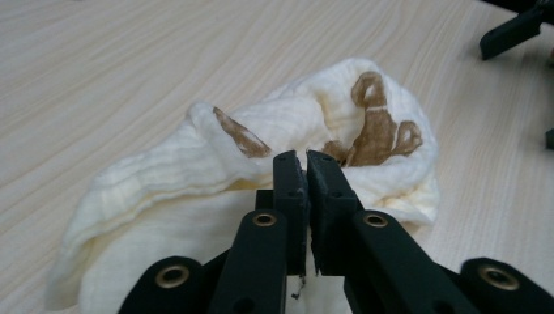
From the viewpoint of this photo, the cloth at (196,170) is 117 mm away.
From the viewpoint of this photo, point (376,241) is 65 mm away.
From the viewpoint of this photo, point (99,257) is 98 mm away.
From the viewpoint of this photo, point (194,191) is 114 mm away.
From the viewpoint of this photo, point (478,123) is 200 mm away.
